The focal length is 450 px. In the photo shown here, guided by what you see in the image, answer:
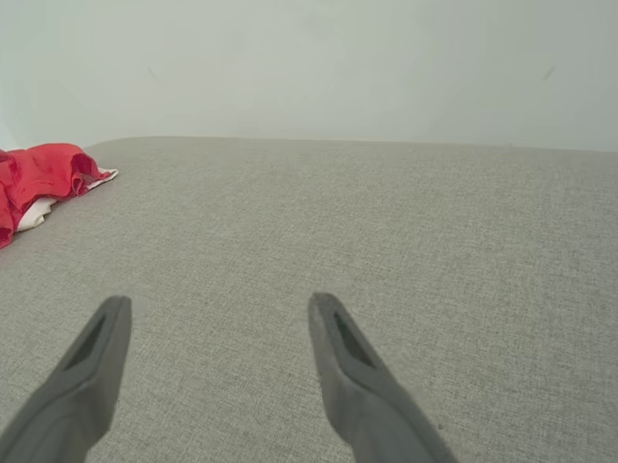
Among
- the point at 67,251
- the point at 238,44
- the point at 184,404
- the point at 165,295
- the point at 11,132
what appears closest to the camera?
the point at 184,404

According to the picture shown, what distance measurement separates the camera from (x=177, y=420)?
189 mm

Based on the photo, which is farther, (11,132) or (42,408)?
(11,132)

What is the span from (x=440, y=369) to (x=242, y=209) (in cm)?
18.6

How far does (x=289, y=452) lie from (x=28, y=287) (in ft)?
0.77

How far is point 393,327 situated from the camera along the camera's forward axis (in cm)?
21.5

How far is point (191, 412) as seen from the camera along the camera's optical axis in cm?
19.1

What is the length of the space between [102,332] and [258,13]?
24.62 inches

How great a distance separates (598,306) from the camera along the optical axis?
0.698 ft

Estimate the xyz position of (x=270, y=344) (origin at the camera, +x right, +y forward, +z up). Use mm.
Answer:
(-18, 217, -56)

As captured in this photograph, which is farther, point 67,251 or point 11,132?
point 11,132

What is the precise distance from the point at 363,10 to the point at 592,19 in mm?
231

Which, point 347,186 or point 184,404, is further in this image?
point 347,186

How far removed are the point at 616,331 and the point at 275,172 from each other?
10.02 inches

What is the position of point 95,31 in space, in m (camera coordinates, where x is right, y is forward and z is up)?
(-0.360, 0.753, 0.340)

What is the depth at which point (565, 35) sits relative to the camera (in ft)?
1.68

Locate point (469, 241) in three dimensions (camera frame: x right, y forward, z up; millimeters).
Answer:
(87, 262, -7)

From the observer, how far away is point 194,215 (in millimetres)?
332

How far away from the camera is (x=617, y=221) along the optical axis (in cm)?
26.5

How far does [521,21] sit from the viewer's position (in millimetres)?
520

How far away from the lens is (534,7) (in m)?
0.51

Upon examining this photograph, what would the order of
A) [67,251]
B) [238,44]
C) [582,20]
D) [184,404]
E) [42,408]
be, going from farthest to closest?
[238,44]
[582,20]
[67,251]
[184,404]
[42,408]

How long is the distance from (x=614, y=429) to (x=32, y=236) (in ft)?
1.31
